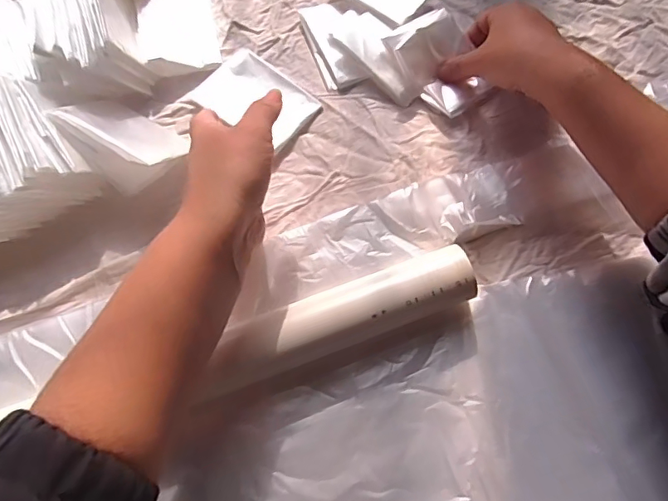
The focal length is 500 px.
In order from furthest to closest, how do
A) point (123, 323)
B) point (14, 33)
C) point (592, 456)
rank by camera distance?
1. point (14, 33)
2. point (592, 456)
3. point (123, 323)

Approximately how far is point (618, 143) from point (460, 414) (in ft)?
0.67

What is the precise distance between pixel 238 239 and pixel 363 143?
0.553 ft

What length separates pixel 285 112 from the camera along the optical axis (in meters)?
0.41

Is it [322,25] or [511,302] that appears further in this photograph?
[322,25]

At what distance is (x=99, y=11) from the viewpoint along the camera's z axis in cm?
38.0

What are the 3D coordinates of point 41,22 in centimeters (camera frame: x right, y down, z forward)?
(-21.9, -17.2, 37.9)

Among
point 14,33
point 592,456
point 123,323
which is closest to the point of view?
point 123,323

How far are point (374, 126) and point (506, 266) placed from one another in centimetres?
15.6

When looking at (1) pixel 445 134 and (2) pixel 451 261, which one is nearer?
(2) pixel 451 261

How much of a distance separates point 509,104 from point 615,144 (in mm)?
123

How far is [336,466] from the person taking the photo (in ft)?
1.11

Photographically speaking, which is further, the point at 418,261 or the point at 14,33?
the point at 14,33

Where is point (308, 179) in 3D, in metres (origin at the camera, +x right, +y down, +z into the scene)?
(-0.019, -0.057, 0.398)

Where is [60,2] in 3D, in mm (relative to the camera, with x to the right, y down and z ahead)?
(-209, -191, 383)

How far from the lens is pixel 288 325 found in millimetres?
323

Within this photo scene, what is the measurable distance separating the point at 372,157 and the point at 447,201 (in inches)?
2.84

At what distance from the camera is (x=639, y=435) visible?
336mm

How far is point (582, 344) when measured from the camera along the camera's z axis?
35.3 centimetres

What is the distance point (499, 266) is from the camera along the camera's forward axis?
0.38 m

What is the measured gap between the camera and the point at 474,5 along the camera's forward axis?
0.44 m

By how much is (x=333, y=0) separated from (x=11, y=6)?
0.844 feet

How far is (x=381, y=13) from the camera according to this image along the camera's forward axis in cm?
42.3
